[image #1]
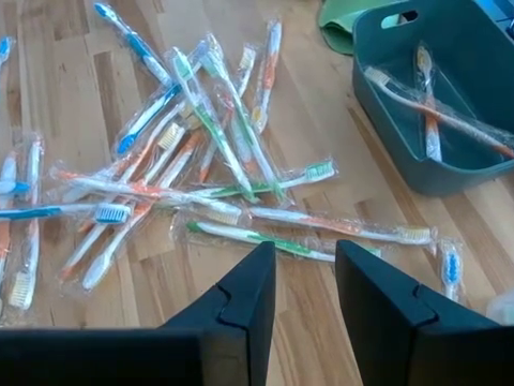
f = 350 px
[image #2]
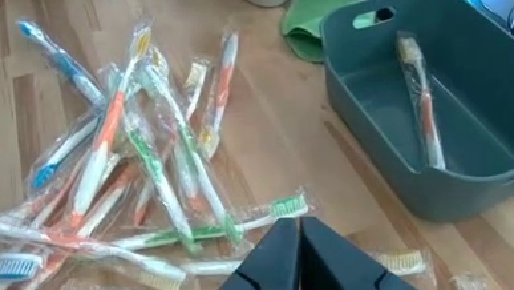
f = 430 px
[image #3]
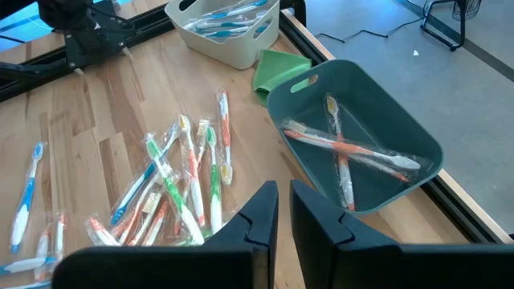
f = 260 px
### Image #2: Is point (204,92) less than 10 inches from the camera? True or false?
False.

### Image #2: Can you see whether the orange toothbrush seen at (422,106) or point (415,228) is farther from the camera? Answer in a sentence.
The orange toothbrush seen at (422,106) is the more distant one.

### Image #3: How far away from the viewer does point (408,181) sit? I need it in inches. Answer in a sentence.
It's 12 inches away.

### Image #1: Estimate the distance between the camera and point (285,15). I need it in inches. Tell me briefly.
18 inches from the camera.

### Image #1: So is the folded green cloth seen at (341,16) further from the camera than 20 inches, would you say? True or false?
False.

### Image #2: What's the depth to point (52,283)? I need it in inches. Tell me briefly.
Roughly 12 inches from the viewpoint.

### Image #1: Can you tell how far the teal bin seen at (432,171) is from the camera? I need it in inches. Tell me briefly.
11 inches, roughly.

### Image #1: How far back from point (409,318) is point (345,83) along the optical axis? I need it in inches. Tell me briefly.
14 inches more distance.

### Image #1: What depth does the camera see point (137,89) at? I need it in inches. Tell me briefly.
Close to 16 inches.

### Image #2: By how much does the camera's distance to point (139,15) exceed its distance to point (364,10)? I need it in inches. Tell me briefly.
About 5 inches.

